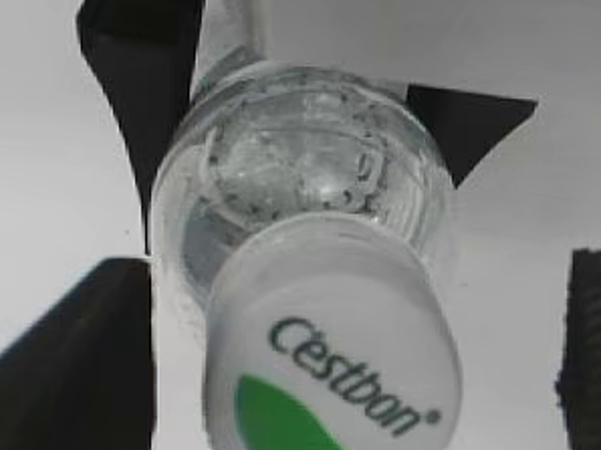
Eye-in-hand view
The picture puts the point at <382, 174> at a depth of 177 mm.
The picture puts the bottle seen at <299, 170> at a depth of 174 mm.
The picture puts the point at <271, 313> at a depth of 115 mm.
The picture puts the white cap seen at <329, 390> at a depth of 117 mm.
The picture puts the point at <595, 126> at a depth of 294 mm.
